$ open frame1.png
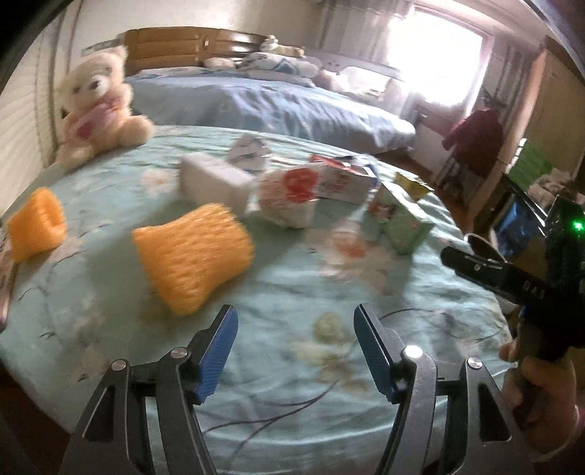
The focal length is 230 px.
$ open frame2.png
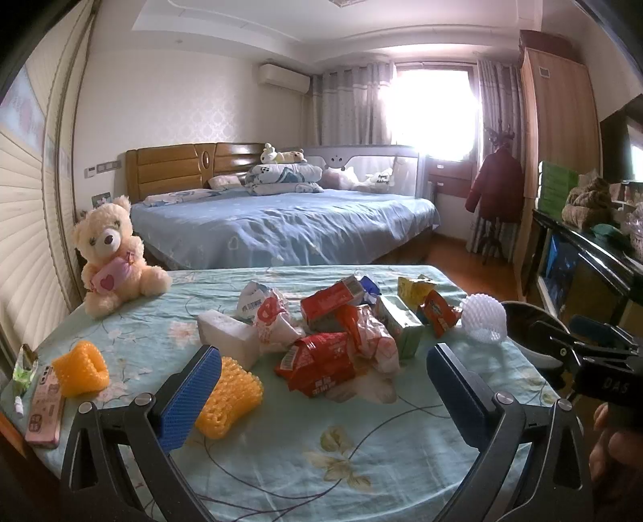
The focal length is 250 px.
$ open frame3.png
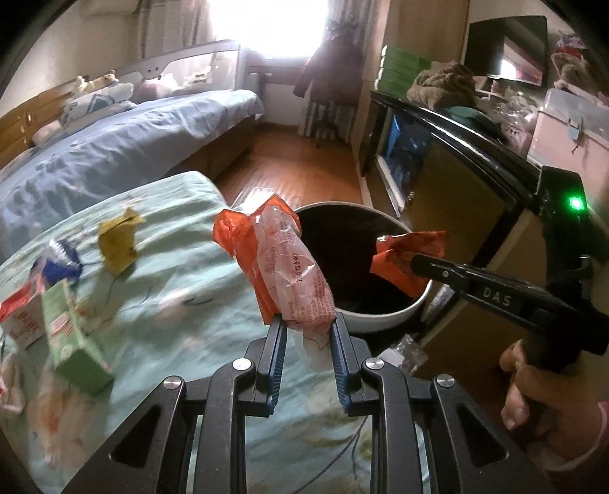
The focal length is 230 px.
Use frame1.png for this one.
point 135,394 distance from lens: 5.3 cm
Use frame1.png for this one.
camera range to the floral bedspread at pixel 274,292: 19.8 cm
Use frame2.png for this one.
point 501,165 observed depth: 159.2 cm
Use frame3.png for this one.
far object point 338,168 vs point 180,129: point 338,168
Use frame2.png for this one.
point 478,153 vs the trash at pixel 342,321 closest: the trash at pixel 342,321
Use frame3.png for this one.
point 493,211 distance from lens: 27.9 cm
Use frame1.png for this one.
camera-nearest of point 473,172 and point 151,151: point 151,151
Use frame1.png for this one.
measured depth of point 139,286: 16.4 cm
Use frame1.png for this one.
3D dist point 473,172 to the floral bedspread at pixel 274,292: 240.0 cm
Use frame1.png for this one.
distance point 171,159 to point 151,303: 26.9 cm
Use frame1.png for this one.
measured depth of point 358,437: 12.1 cm
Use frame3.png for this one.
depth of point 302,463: 10.4 cm
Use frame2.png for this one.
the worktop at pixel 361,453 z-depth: 15.8 cm
